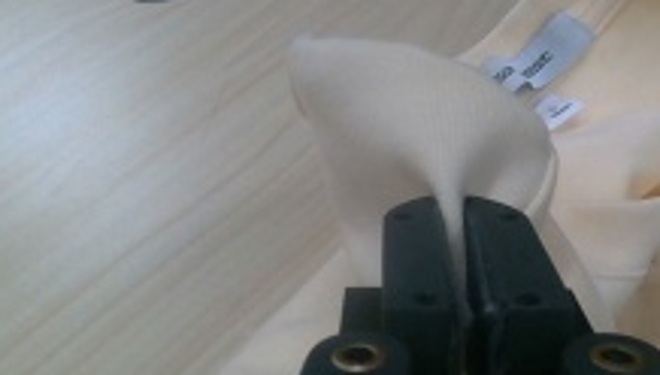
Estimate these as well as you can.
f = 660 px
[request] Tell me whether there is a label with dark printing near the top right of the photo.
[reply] Yes, there is a label with dark printing near the top right.
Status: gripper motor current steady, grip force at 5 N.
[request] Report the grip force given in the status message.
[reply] The grip force is 5 N.
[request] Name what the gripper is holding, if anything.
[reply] A fold of cream-coloured fabric
[request] How much distance separates the camera from the cloth at column 413, row 122? [meters] Tell me briefly.
[reply] The depth is 0.150 m.
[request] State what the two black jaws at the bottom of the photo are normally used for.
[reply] Gripping and holding objects
